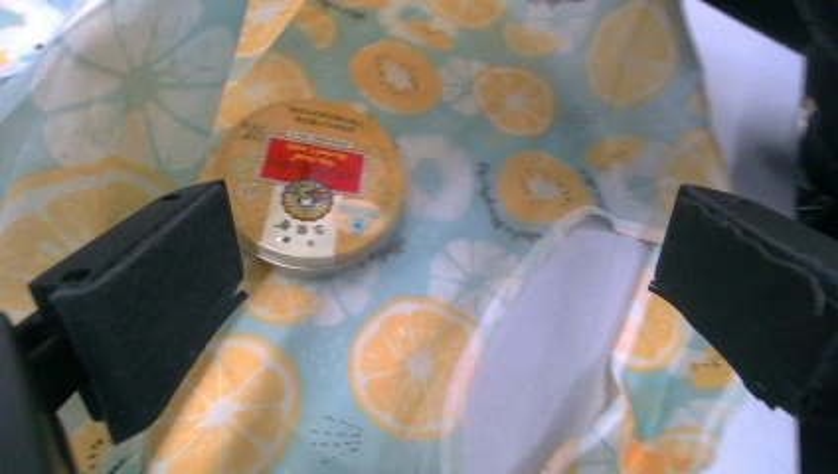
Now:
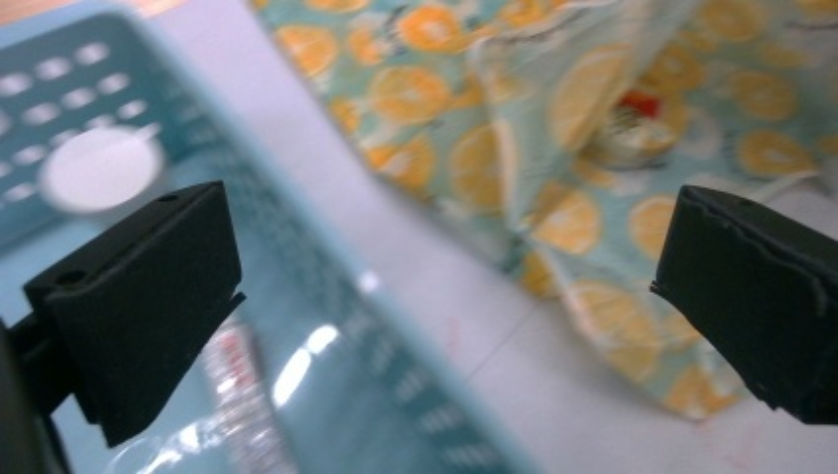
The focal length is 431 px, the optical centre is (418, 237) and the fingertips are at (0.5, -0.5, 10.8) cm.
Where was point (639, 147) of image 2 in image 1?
[331, 252]
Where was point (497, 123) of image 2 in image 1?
out of view
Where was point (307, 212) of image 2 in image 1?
out of view
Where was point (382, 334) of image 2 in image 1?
out of view
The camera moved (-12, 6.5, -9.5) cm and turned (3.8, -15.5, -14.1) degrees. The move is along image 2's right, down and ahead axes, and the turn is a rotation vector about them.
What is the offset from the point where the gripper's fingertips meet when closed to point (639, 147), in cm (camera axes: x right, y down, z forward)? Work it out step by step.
In image 1: (331, 252)
Lens distortion: small
With the camera's turn undone = (331, 252) rotated by (-3.8, 15.5, 14.1) degrees = (443, 273)
Parallax in x = 443 - 639 = -196 px
Pixels from centre = 443 - 418 = 25 px
Depth = (focal length * move right - pixels from centre * move ahead) / parallax = (431 * (-12) - 25 * (-9.5)) / (-196) = (-5172 - (-237.5)) / (-196) = -4934.5 / (-196) = 25.2 cm
Right of the camera = (x - centre x) * depth / focal length = (639 - 418) * 25.2 / 431 = 12.9 cm
Down from the camera = (y - centre y) * depth / focal length = (147 - 237) * 25.2 / 431 = -5.3 cm
Offset = (right, down, depth) - fingertips = (12.9, -5.3, 25.2) - (0.5, -0.5, 10.8) = (12.4, -4.8, 14.4) cm
Between the fingers? no
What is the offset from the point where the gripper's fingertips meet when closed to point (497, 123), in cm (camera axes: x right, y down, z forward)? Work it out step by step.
In image 1: out of view, so can't triangulate
Depth by eye ~ 20.3 cm
Right of the camera = (x - centre x) * depth / focal length = (497 - 418) * 20.3 / 431 = 3.7 cm
Down from the camera = (y - centre y) * depth / focal length = (123 - 237) * 20.3 / 431 = -5.4 cm
Offset = (right, down, depth) - fingertips = (3.7, -5.4, 20.3) - (0.5, -0.5, 10.8) = (3.2, -4.9, 9.5) cm
Between the fingers? no
